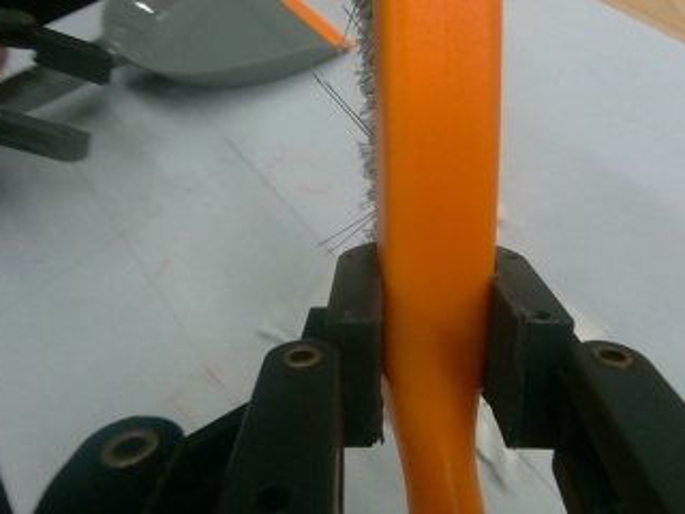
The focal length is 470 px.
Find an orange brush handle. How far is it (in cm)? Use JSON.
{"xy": [435, 35], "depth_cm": 8.1}
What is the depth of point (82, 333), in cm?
26.2
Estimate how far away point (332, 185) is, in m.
0.299
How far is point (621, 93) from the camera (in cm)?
31.8
